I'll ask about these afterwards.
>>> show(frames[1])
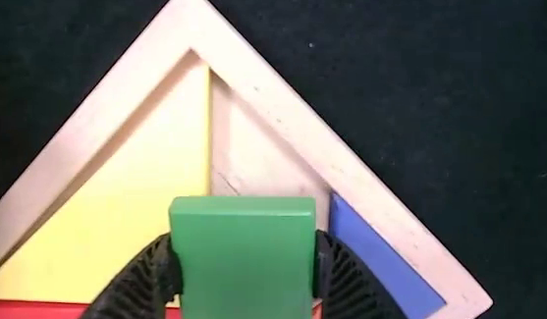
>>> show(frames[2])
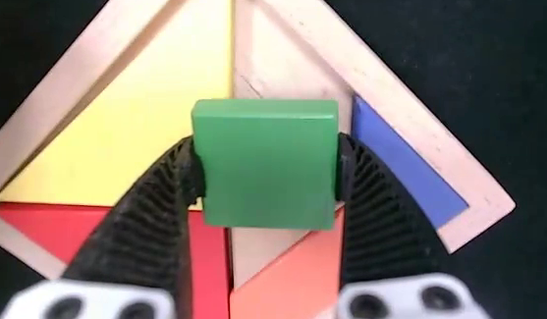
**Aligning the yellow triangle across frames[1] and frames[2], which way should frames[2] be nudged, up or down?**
Down.

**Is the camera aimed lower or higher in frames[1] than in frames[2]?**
Higher.

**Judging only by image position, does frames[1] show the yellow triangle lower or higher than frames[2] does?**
Lower.

